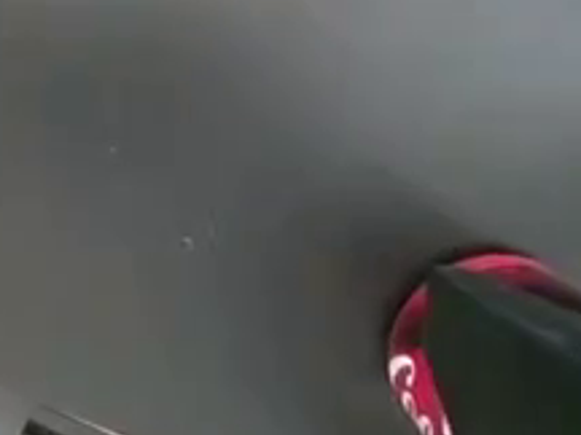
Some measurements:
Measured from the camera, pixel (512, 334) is 95 mm away.
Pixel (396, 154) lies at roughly 291 mm from the camera.
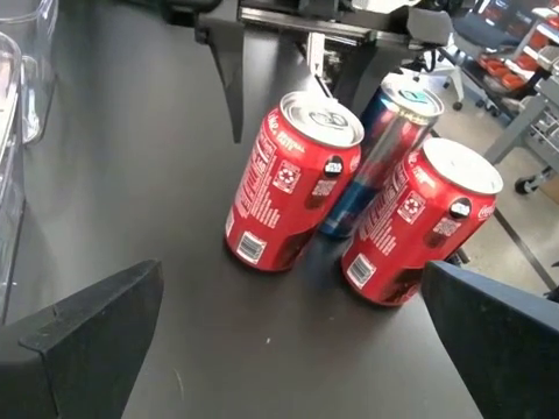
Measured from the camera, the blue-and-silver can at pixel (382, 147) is 274 mm away.
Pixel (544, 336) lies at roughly 69 mm from the camera.
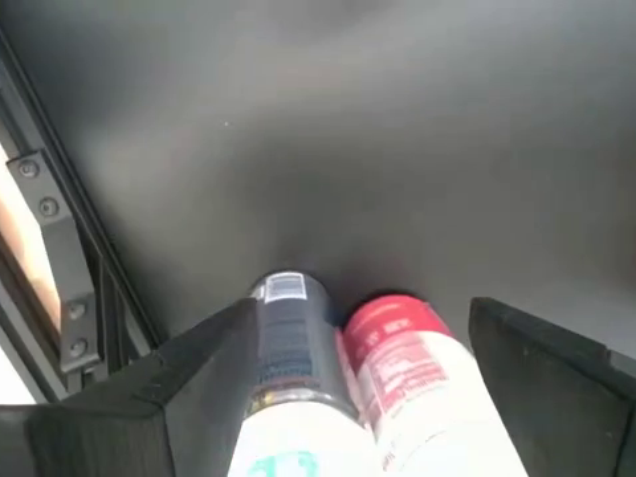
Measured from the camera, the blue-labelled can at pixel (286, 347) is 172 mm away.
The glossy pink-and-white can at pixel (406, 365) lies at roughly 188 mm from the camera.
